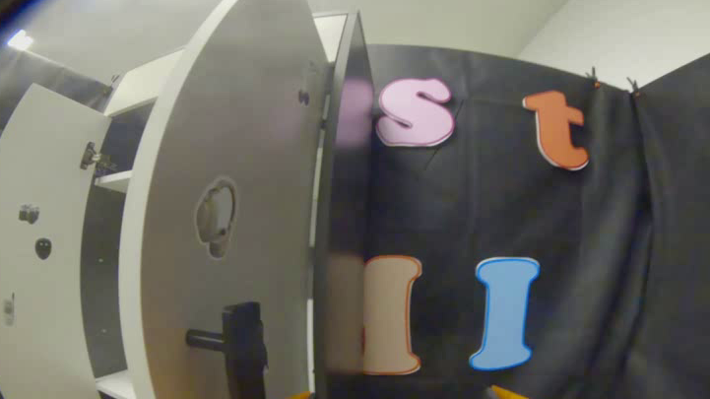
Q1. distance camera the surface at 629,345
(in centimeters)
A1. 51.4 cm.

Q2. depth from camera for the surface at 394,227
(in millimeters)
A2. 690 mm.

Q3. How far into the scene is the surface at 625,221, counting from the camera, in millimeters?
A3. 599 mm.

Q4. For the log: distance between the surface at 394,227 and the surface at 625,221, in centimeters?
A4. 61.7 cm.

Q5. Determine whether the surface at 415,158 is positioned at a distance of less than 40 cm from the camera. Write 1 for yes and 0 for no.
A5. 0

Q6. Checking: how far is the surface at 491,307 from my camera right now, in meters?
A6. 0.626 m.

